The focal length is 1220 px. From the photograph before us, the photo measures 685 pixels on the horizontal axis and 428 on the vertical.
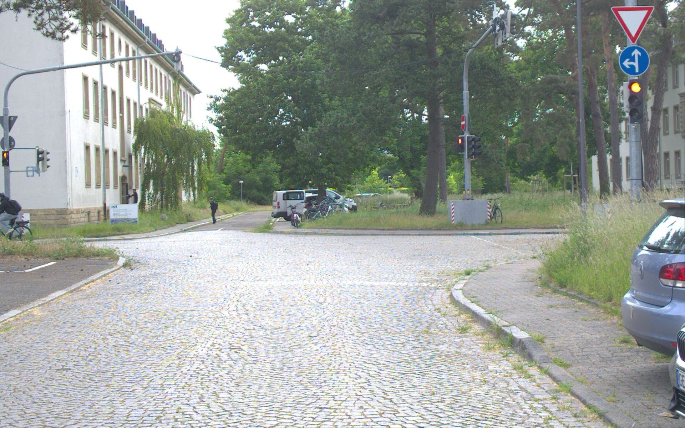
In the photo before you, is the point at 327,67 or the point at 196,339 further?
the point at 327,67

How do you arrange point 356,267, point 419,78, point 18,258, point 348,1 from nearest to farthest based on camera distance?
1. point 356,267
2. point 18,258
3. point 419,78
4. point 348,1

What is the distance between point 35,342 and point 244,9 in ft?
180

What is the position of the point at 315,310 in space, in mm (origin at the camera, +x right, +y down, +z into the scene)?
(-326, 1294, 15844)

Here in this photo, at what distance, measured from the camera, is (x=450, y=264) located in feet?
82.2

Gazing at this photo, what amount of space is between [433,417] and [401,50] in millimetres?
41479

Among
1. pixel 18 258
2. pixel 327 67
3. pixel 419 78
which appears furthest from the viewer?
pixel 327 67

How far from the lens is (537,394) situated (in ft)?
31.2

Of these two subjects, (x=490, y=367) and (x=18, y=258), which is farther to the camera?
(x=18, y=258)

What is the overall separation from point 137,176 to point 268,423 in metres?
67.9

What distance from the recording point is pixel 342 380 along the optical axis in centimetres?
985

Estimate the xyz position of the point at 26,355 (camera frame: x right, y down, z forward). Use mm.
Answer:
(-3070, 1414, 11950)

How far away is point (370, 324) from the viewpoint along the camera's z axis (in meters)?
14.2

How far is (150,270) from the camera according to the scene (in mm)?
25444

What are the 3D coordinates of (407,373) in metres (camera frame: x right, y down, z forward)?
(0.56, 1.36, 10.16)

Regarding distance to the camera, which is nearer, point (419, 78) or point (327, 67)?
point (419, 78)

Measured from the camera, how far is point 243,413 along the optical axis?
8.35 metres

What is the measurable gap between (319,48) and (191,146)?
51.3ft

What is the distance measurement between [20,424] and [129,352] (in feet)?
11.8

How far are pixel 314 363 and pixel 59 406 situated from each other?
105 inches

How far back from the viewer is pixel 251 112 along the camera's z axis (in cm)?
6623

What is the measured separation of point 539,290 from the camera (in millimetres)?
17218

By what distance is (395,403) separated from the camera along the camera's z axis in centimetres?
884
